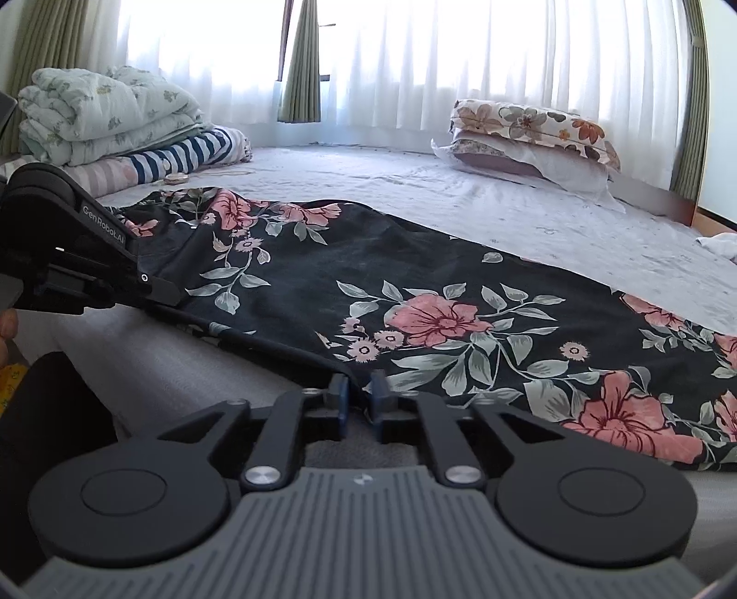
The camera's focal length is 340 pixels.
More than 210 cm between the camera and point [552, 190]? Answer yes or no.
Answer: No
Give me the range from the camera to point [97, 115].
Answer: 48.3 cm
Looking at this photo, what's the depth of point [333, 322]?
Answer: 22.1 cm
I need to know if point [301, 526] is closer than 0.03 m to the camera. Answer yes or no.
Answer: No
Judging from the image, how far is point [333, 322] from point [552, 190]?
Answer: 122.3 cm
